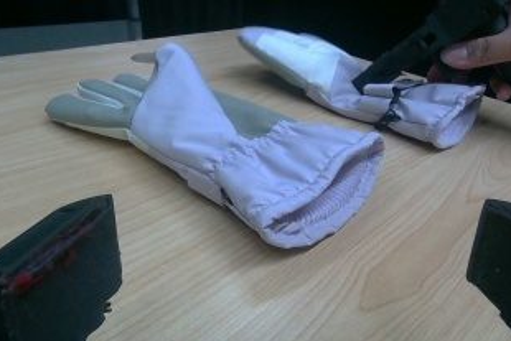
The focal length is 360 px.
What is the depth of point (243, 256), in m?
0.181
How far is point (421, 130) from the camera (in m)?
0.286
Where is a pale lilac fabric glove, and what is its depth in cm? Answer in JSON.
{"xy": [426, 111], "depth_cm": 28.3}
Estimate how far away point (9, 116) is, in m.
0.287
